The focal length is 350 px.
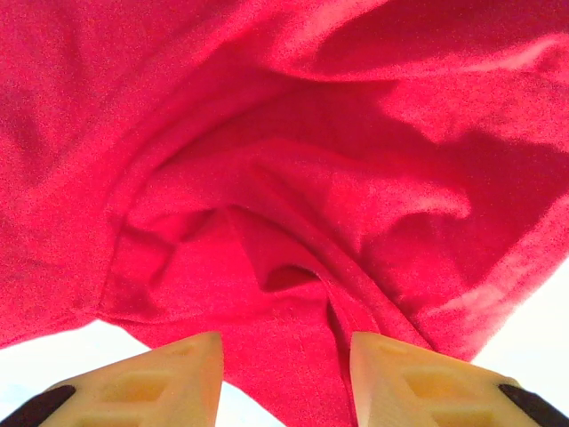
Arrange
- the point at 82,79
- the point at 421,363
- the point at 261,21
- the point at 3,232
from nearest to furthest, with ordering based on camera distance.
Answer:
1. the point at 421,363
2. the point at 261,21
3. the point at 82,79
4. the point at 3,232

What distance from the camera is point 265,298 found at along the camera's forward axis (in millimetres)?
134

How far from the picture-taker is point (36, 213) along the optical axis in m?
0.144

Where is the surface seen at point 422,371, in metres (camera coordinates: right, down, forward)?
(0.028, 0.031, 0.071)

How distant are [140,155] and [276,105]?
53mm

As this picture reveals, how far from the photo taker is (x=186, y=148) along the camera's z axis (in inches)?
4.81

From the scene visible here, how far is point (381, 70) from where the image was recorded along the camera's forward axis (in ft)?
0.319

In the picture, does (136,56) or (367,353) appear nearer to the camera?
(367,353)

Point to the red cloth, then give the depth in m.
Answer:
(284, 178), 0.114 m

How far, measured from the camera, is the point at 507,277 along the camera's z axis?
0.380 feet

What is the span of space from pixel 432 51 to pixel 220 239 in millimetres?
88

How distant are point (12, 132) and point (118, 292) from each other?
0.074 m

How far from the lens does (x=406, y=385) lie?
0.212 ft

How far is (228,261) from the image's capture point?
129 mm

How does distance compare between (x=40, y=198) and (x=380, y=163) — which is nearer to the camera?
(x=380, y=163)

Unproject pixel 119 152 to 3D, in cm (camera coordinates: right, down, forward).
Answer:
(-6.0, -2.4, 12.7)

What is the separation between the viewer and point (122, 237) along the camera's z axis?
0.140 meters

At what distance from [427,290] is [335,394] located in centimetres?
6.2
